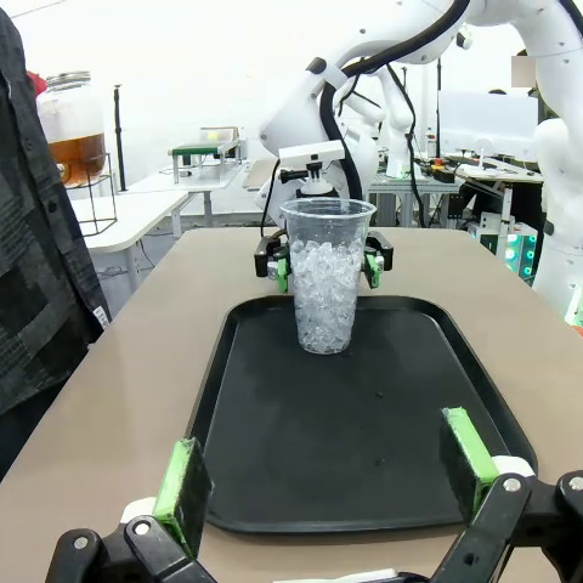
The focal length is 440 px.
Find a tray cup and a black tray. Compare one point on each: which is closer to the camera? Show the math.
Tray cup: at (327, 230), depth ≈ 38.7 cm
Black tray: at (322, 443), depth ≈ 33.6 cm
Depths: 33.6 < 38.7
Closer: black tray
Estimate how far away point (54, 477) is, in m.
0.287
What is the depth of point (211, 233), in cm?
84.2
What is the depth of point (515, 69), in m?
2.781
